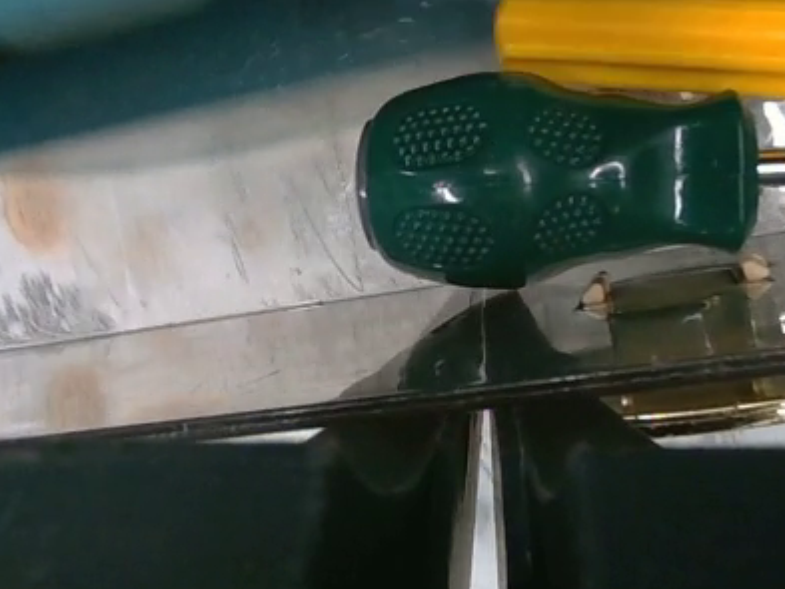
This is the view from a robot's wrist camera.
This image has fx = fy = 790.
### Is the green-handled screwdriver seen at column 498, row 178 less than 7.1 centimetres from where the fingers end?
yes

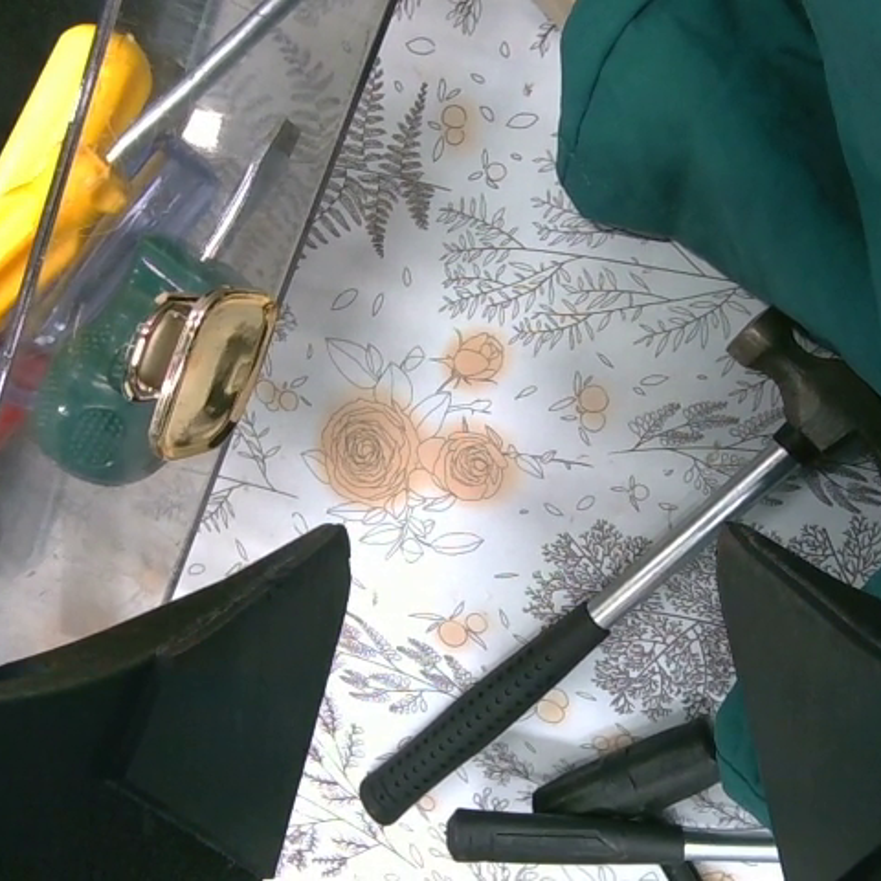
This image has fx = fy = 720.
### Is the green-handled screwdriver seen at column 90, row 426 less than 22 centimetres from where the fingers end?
yes

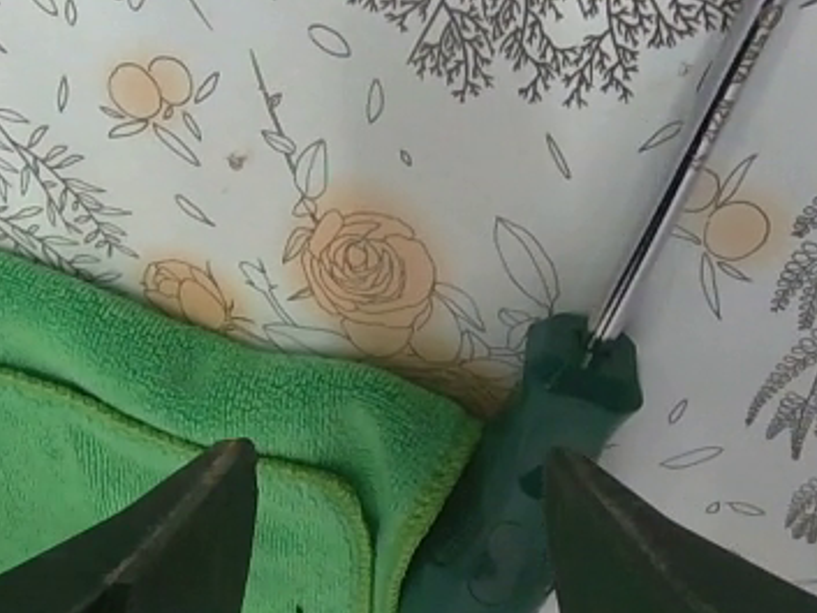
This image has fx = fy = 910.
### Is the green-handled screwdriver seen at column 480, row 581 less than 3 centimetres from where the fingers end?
no

